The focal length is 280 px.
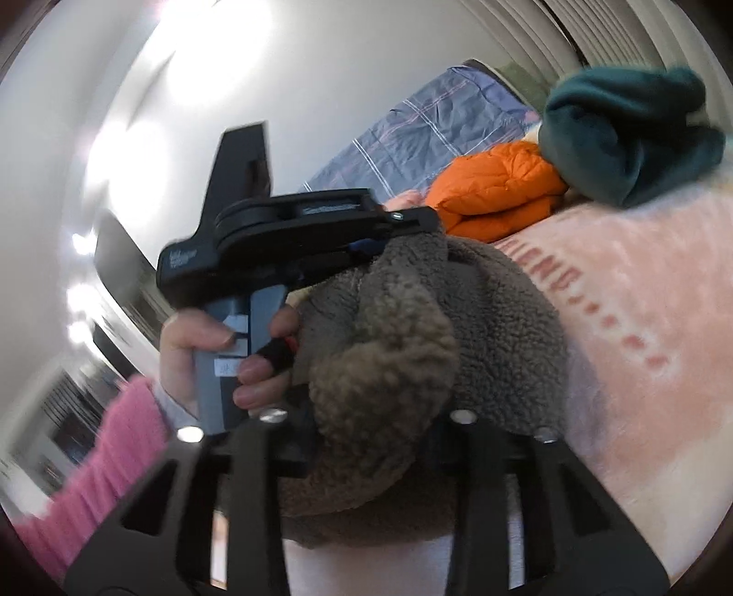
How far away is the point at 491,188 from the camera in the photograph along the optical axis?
32.6 cm

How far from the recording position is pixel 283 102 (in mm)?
1165

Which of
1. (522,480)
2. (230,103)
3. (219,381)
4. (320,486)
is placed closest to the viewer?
(522,480)

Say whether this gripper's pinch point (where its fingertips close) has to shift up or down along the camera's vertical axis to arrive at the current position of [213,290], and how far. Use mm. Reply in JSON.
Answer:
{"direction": "up", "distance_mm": 38}

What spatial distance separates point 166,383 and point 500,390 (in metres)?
0.18

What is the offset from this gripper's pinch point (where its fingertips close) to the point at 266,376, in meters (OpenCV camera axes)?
(-0.054, 0.008, 0.012)

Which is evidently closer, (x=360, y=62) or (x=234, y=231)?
(x=234, y=231)

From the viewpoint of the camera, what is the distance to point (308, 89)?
3.668 feet

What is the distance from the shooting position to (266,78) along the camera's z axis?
1.11 m

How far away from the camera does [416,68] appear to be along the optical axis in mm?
994

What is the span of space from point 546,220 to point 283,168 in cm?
133.5

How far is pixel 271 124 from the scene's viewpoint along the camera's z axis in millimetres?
1223

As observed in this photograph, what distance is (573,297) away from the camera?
0.567ft

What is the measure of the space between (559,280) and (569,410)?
11.8cm

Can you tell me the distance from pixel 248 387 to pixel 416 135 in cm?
111.9

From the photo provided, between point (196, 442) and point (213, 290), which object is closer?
point (196, 442)

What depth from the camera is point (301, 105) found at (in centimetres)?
116.0

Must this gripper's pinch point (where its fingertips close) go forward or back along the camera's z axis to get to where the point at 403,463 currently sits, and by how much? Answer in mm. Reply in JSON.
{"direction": "back", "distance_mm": 43}

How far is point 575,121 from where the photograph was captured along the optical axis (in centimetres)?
15.9

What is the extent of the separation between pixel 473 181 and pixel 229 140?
316mm

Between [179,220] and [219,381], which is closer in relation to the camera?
[219,381]

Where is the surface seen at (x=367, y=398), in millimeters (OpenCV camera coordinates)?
(0, 34, 87)

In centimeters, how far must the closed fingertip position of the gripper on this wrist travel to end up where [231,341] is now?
7.5

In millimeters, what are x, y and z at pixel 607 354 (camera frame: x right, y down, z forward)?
(145, 37, 122)

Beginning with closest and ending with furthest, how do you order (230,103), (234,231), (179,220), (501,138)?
(234,231), (501,138), (230,103), (179,220)

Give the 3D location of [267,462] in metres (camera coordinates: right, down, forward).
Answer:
(-0.027, 0.046, 0.063)

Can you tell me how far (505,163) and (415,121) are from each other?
0.78 m
